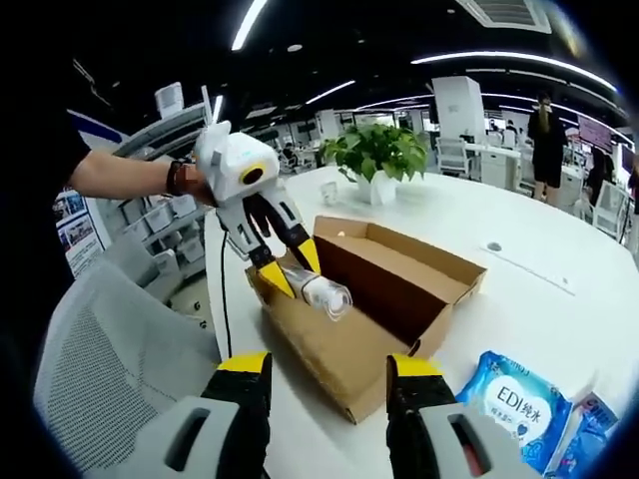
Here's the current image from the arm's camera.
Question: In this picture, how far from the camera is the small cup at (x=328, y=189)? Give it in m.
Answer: 0.807 m

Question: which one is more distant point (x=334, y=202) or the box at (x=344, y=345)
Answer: point (x=334, y=202)

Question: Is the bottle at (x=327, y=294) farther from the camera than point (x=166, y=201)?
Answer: no

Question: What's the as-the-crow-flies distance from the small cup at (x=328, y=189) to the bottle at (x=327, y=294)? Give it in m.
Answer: 0.689 m

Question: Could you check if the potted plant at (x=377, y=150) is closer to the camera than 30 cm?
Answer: no

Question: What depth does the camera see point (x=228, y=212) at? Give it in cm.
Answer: 21.1 cm

